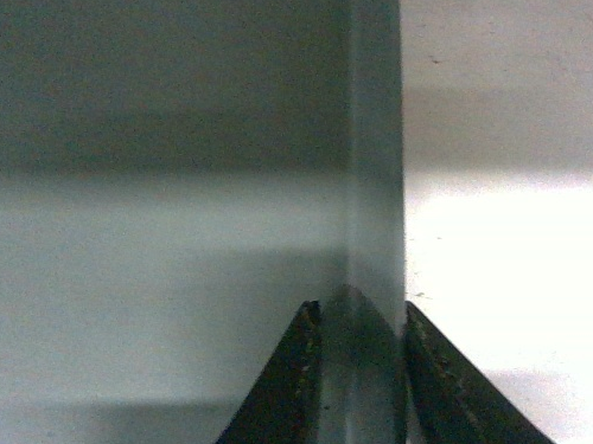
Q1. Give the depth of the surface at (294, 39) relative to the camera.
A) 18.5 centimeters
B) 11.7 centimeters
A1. B

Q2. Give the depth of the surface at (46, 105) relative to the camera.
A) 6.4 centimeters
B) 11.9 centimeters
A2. B

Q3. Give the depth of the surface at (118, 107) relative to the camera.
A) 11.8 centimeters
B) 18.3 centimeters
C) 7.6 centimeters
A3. A

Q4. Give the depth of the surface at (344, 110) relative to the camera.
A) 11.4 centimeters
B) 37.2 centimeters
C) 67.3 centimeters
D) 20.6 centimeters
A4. A

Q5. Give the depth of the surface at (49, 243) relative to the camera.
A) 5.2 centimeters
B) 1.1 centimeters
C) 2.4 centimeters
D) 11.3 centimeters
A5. D

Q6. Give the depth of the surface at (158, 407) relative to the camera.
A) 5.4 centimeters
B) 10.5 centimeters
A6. B

